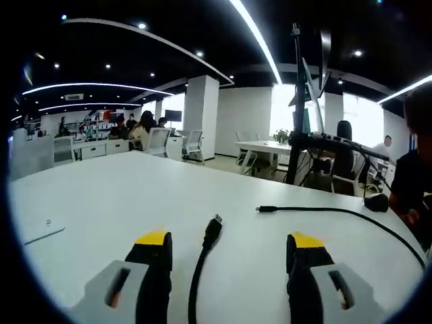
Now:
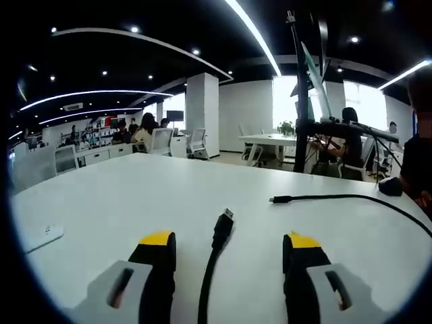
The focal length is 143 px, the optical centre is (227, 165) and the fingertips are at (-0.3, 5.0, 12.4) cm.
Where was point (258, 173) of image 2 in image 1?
[249, 182]
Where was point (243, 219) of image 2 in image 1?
[231, 224]
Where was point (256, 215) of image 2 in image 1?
[243, 222]
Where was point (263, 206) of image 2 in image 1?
[250, 214]
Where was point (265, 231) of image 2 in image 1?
[250, 237]
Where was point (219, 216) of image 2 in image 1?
[210, 220]
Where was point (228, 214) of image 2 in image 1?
[218, 219]
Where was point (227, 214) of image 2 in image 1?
[217, 219]
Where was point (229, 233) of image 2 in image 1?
[217, 236]
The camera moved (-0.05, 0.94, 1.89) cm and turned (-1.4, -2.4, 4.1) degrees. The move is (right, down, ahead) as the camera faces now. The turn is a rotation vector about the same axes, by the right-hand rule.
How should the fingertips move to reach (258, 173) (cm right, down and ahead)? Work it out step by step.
In image 1: (249, 182)
Lens distortion: small
Without the rotation = (249, 182) rotated by (1.4, 2.4, -4.1) degrees = (256, 177)
Shift in y = 177 - 173 = 4 px, too small to triangulate
Estimated depth: about 34.3 cm
Right of the camera: about 7.8 cm
Down from the camera: about 2.0 cm
From the fingertips = (right, down, depth) - fingertips = (7.8, 2.0, 34.3) - (-0.3, 5.0, 12.4) = (8.1, -3.0, 21.9) cm
Is that point where the fingertips would close? no
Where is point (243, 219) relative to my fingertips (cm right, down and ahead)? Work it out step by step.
In image 1: (231, 224)
Lens distortion: small
Without the rotation = (231, 224) rotated by (1.4, 2.4, -4.1) degrees = (241, 219)
Shift in x = 241 - 243 = -2 px, too small to triangulate
Estimated depth: about 16.8 cm
Right of the camera: about 2.0 cm
Down from the camera: about 6.7 cm
From the fingertips = (right, down, depth) - fingertips = (2.0, 6.7, 16.8) - (-0.3, 5.0, 12.4) = (2.3, 1.7, 4.4) cm
Is that point where the fingertips would close? no
